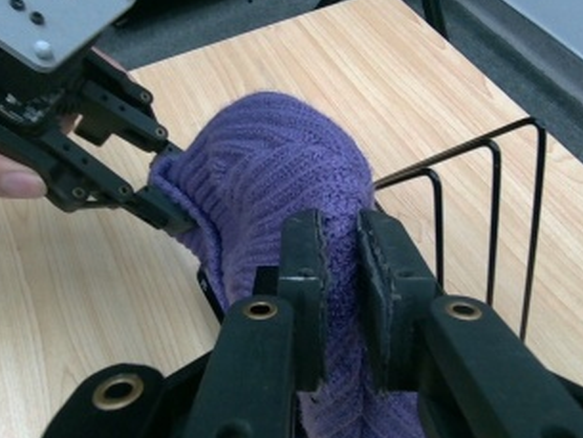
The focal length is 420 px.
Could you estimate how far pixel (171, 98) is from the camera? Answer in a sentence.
It's about 42.9 centimetres away.
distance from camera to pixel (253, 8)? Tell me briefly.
Around 144.9 centimetres.
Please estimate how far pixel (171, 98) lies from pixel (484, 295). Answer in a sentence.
My estimate is 34.8 centimetres.
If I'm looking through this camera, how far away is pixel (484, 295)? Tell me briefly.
About 31.7 centimetres from the camera.
